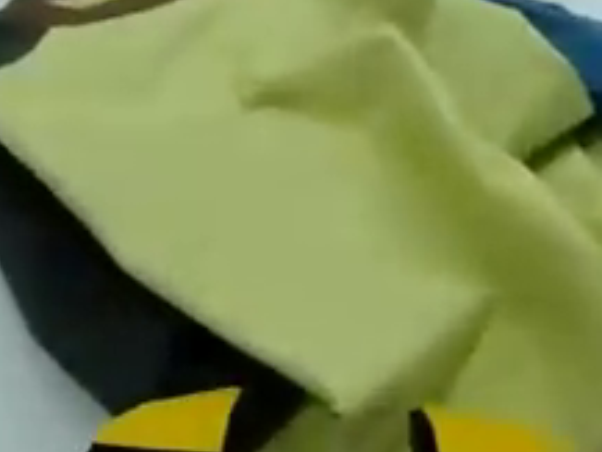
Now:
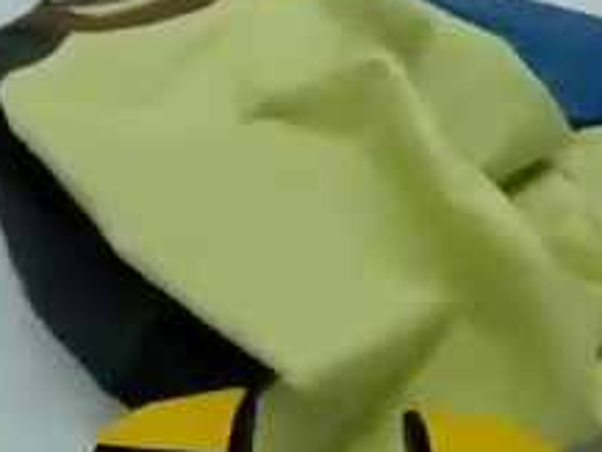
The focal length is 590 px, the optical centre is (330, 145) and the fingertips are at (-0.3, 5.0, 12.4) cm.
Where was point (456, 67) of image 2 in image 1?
[465, 41]
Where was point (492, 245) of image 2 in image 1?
[529, 229]
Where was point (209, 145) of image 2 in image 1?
[206, 138]
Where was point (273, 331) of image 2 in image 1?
[295, 340]
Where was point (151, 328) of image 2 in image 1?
[165, 342]
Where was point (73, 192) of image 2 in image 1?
[63, 198]
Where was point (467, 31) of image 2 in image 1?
[473, 3]
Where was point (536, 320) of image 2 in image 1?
[585, 308]
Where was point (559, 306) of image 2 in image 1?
out of view
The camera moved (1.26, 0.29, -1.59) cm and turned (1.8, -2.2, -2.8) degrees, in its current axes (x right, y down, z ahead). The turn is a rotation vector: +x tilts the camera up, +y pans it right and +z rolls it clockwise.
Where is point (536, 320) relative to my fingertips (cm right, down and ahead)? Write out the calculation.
Same point in image 1: (585, 308)
Lens distortion: too large to triangulate
Depth by eye ≈ 16.0 cm
Right of the camera ≈ 6.0 cm
Down from the camera ≈ 5.1 cm
From the fingertips = (right, down, depth) - fingertips = (6.0, 5.1, 16.0) - (-0.3, 5.0, 12.4) = (6.3, 0.1, 3.6) cm
Would closing now pinch that exact spot? no
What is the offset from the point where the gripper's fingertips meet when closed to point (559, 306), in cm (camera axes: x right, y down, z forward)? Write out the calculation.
Same point in image 1: out of view, so can't triangulate
Depth by eye ≈ 16.1 cm
Right of the camera ≈ 6.8 cm
Down from the camera ≈ 4.8 cm
From the fingertips = (right, down, depth) - fingertips = (6.8, 4.8, 16.1) - (-0.3, 5.0, 12.4) = (7.1, -0.2, 3.7) cm
Would closing now pinch that exact spot? no
